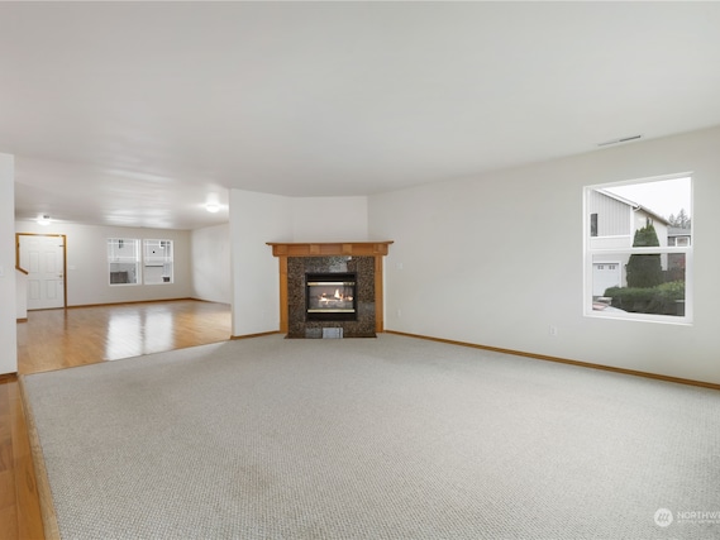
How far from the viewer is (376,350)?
4.80 meters

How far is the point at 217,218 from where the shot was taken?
874cm

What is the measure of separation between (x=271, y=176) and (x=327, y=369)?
2644mm

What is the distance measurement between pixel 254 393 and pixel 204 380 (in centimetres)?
73

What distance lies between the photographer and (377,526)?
1564mm

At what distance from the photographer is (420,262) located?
18.3 ft

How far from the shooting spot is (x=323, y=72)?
7.25 ft

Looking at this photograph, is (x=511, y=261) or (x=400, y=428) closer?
(x=400, y=428)

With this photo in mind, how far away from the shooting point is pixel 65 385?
3.32 m

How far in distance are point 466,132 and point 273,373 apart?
3.06 metres

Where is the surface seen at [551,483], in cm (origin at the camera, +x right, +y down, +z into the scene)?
(99, 111, 190)

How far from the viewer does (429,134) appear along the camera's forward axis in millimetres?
3361

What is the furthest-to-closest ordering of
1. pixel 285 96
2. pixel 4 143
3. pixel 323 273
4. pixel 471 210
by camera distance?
pixel 323 273 > pixel 471 210 > pixel 4 143 > pixel 285 96

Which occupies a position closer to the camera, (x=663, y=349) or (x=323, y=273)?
(x=663, y=349)

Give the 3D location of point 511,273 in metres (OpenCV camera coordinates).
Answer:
(1.91, 0.05, 4.61)

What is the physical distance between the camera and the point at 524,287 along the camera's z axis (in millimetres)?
4517

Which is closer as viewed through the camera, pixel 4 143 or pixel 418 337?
pixel 4 143

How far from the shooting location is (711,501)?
1.80 m

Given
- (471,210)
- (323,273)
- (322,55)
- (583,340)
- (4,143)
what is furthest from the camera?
(323,273)

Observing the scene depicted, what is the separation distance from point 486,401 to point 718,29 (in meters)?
2.70

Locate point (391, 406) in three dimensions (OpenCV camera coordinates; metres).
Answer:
(0.25, 1.11, 2.92)

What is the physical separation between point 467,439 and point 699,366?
268 centimetres

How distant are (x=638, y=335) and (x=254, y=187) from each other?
5125 millimetres
